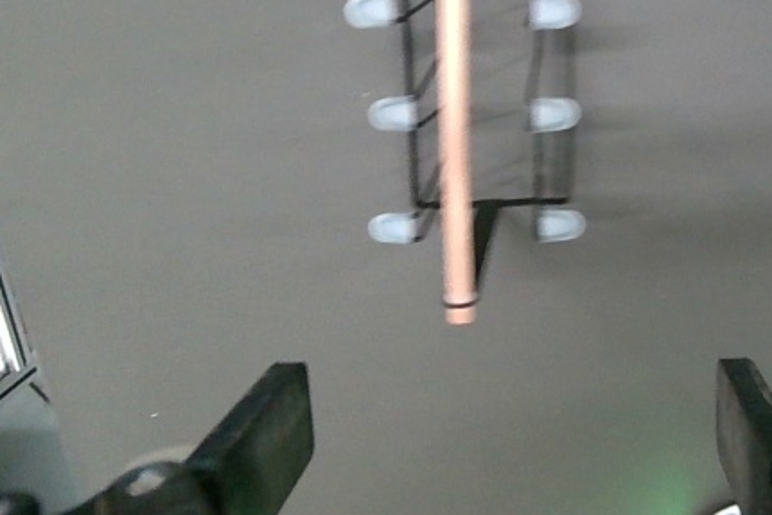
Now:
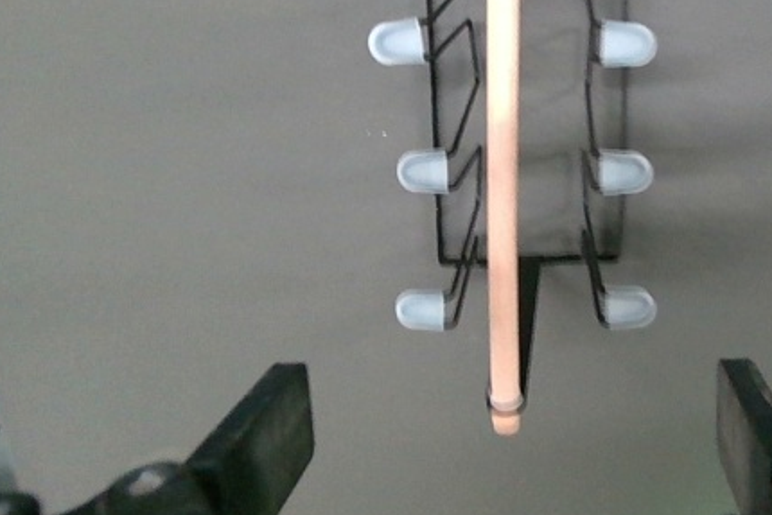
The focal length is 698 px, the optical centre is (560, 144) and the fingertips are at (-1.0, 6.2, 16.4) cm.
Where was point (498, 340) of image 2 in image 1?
[451, 247]
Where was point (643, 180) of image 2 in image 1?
[570, 119]
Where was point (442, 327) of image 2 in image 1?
[408, 240]
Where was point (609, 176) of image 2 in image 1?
[545, 119]
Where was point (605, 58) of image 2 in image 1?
[539, 22]
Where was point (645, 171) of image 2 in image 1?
[572, 112]
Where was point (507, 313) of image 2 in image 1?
[460, 226]
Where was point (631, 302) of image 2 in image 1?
[562, 219]
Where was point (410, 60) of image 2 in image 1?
[381, 24]
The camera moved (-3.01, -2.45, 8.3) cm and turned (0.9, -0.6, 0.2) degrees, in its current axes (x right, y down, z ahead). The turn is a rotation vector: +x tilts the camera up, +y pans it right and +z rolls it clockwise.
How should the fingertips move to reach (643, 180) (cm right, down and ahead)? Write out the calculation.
Match in image 1: (570, 119)
Lens distortion: small
Without the rotation = (570, 119) rotated by (-0.9, 0.6, -0.2) degrees = (577, 130)
Shift in x = 577 − 643 = -66 px
Pixels from centre = 577 − 560 = 17 px
Depth = (focal length × move right − pixels from centre × move ahead) / shift = (698 × (-3.01) − 17 × 8.3) / (-66) = (-2100.98 − 141.1) / (-66) = -2242.08 / (-66) = 34.0 cm
Right of the camera = (x − centre x) × depth / focal length = (643 − 560) × 34.0 / 698 = 4.0 cm
Down from the camera = (y − centre y) × depth / focal length = (180 − 144) × 34.0 / 698 = 1.8 cm
Offset = (right, down, depth) − fingertips = (4.0, 1.8, 34.0) − (-1.0, 6.2, 16.4) = (5.0, -4.4, 17.6) cm
If I closed now, would that point be between the fingertips? no
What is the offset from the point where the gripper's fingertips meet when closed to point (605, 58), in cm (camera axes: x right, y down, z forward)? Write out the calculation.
Match in image 1: (539, 22)
Lens distortion: small
Without the rotation = (539, 22) rotated by (-0.9, 0.6, -0.2) degrees = (546, 33)
Shift in x = 546 − 605 = -59 px
Pixels from centre = 546 − 560 = -14 px
Depth = (focal length × move right − pixels from centre × move ahead) / shift = (698 × (-3.01) − (-14) × 8.3) / (-59) = (-2100.98 − (-116.2)) / (-59) = -1984.78 / (-59) = 33.6 cm
Right of the camera = (x − centre x) × depth / focal length = (605 − 560) × 33.6 / 698 = 2.2 cm
Down from the camera = (y − centre y) × depth / focal length = (58 − 144) × 33.6 / 698 = -4.1 cm
Offset = (right, down, depth) − fingertips = (2.2, -4.1, 33.6) − (-1.0, 6.2, 16.4) = (3.2, -10.3, 17.2) cm
If I closed now, would that point be between the fingertips? no
